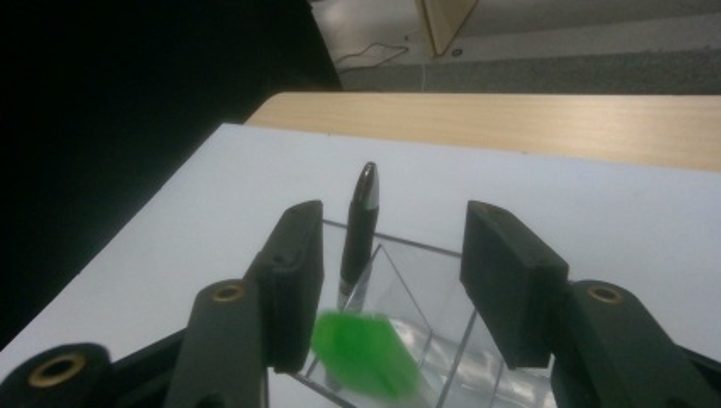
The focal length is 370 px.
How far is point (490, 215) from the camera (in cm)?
9.1
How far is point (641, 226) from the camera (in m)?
0.22
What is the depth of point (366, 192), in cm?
13.4
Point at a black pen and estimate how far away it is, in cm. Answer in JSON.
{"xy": [364, 203], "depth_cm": 13.3}
